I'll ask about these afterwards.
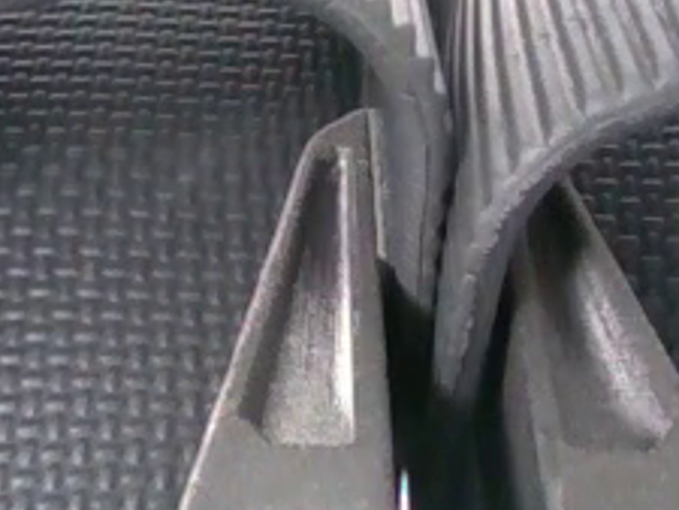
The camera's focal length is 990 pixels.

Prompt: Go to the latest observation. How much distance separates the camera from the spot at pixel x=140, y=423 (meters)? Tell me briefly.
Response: 0.103 meters from the camera.

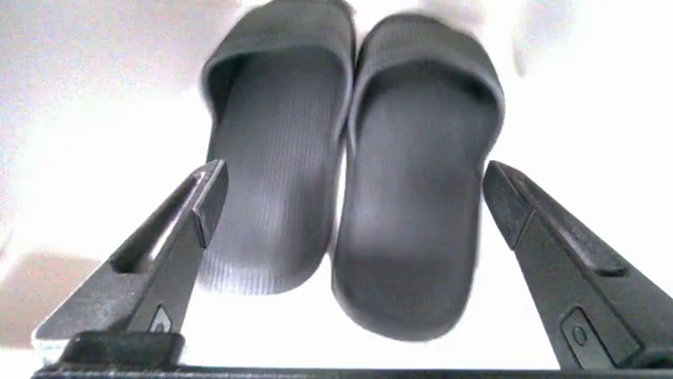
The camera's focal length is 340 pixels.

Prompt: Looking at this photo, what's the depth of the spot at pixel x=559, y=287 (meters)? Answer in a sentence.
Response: I'd say 0.083 meters.

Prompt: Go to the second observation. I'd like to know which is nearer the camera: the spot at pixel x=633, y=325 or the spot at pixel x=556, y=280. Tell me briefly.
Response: Should be the spot at pixel x=633, y=325.

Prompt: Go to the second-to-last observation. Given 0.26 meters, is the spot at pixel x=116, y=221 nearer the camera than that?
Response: yep

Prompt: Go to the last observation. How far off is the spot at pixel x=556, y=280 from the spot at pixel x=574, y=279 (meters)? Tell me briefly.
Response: approx 0.007 meters

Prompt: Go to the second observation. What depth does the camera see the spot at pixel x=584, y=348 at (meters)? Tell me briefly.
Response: About 0.076 meters.

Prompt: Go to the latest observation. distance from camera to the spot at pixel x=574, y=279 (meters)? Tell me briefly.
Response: Depth: 0.077 meters.

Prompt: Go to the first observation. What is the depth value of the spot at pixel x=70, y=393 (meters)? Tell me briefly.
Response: Roughly 0.109 meters from the viewpoint.

